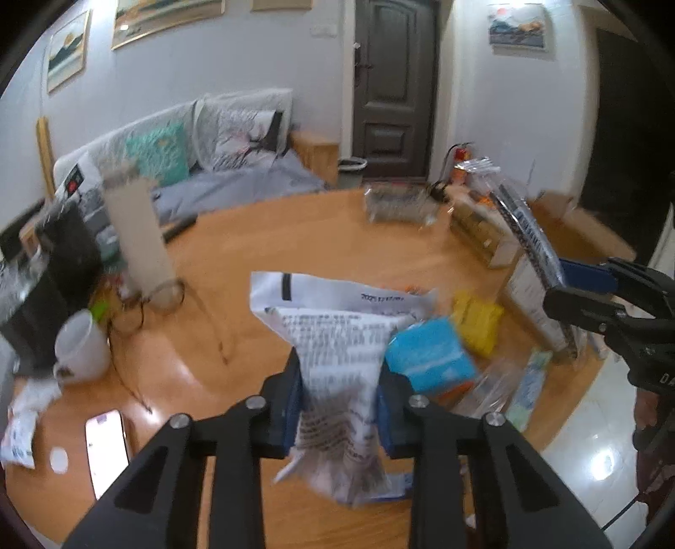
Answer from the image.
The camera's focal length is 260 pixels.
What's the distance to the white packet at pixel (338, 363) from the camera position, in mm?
about 99 mm

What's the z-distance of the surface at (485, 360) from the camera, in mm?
about 254 mm

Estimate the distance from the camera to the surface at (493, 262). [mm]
about 397 mm

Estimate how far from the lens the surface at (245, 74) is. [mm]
about 1138 mm

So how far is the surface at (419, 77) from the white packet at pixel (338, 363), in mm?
about 2527 mm

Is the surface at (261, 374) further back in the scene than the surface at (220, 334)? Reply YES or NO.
NO

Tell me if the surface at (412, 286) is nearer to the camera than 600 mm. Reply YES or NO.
YES

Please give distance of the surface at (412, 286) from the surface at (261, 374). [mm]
about 234 mm

